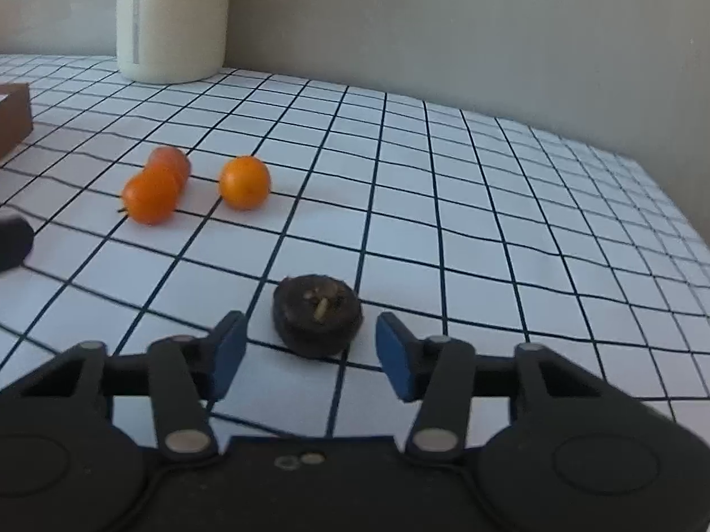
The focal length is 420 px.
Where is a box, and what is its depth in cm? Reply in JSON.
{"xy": [7, 121], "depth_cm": 27.5}
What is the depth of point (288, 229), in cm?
25.2
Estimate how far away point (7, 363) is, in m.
0.143
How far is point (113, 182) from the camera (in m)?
0.270
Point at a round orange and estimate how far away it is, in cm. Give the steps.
Pixel: (243, 177)
Edge pixels: (244, 156), (244, 209)
Span in pixels = 209 - 156 = 53 px
Actual span ≈ 3.2 cm
Depth = focal length × actual span / span in pixels = 420 × 3.2 / 53 = 25.4 cm
